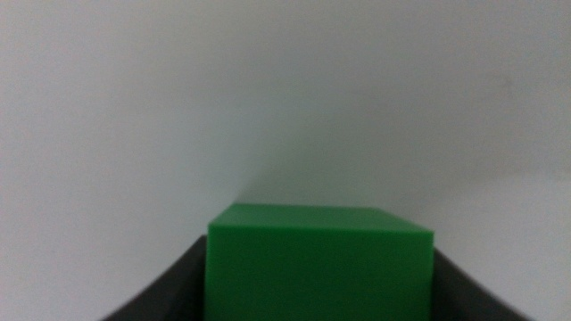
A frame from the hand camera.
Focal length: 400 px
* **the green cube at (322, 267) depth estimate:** 3.7 inches
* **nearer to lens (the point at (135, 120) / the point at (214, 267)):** the point at (214, 267)
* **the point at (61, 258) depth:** 5.4 inches
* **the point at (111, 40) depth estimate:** 5.4 inches
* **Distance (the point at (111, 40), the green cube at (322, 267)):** 4.1 inches
